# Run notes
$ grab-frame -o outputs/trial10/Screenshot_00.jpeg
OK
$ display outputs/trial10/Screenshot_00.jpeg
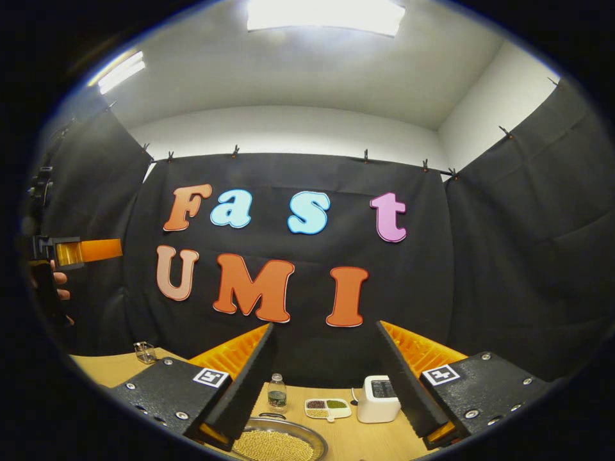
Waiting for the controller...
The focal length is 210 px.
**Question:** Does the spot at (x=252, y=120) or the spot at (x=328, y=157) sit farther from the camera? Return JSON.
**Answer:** {"value": "spot at (x=252, y=120)"}

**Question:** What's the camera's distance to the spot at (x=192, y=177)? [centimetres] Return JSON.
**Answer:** {"value_cm": 107.4}

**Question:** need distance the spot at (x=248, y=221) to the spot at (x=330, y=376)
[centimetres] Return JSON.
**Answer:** {"value_cm": 90.8}

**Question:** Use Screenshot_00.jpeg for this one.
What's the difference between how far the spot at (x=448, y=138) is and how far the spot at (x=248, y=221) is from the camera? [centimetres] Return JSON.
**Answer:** {"value_cm": 101.7}

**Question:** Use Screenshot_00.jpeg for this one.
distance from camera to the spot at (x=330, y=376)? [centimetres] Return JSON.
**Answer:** {"value_cm": 69.1}

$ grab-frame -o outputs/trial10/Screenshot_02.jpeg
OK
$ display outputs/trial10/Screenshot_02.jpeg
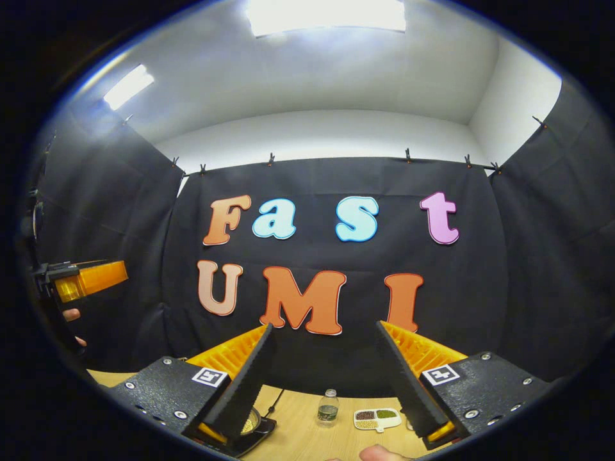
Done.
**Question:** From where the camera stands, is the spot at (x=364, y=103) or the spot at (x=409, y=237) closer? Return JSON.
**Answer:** {"value": "spot at (x=409, y=237)"}

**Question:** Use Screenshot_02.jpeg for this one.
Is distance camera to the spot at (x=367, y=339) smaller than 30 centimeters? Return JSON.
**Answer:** {"value": false}

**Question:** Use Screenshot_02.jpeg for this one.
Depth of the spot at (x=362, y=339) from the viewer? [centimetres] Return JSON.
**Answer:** {"value_cm": 71.1}

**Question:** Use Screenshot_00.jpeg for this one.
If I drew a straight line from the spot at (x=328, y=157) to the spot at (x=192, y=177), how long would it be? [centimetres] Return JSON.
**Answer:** {"value_cm": 84.4}

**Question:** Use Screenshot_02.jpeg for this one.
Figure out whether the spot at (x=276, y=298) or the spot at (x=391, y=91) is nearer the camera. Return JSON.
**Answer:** {"value": "spot at (x=276, y=298)"}

